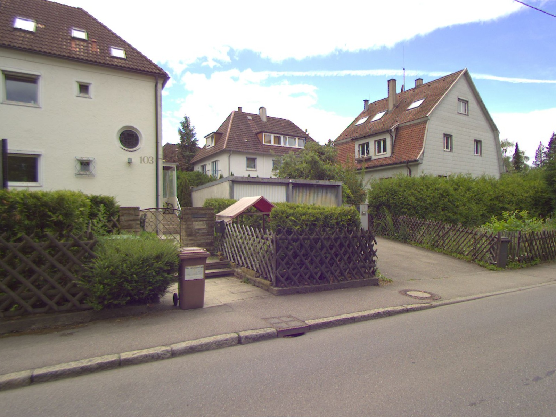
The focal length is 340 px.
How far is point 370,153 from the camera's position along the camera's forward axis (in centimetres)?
2693

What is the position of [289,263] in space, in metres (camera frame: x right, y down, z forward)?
(0.23, 1.00, 6.45)

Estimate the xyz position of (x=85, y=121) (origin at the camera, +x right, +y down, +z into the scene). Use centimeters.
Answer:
(-759, -330, 1357)

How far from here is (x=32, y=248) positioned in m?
4.59

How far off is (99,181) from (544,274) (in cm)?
1530

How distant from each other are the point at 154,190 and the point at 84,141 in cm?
317

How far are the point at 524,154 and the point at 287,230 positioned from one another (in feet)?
270

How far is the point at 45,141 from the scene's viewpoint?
12911mm

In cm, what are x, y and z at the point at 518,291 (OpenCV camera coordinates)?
(511, 168, 721)

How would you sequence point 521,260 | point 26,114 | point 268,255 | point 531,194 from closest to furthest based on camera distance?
point 268,255
point 521,260
point 26,114
point 531,194

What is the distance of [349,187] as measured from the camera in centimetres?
1971

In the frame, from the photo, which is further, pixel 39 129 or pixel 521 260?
pixel 39 129

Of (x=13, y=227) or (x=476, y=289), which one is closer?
(x=13, y=227)

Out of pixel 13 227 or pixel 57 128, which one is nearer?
pixel 13 227

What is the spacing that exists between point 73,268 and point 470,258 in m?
10.7

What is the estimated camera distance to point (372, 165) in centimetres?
2619

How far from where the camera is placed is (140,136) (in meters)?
14.6

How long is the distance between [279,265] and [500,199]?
1578 centimetres

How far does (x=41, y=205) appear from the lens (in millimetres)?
4752

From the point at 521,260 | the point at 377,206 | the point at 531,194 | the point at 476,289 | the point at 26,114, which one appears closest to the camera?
the point at 476,289

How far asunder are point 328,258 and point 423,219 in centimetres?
876

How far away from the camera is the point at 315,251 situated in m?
6.96

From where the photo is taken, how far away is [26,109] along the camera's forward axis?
41.5 ft
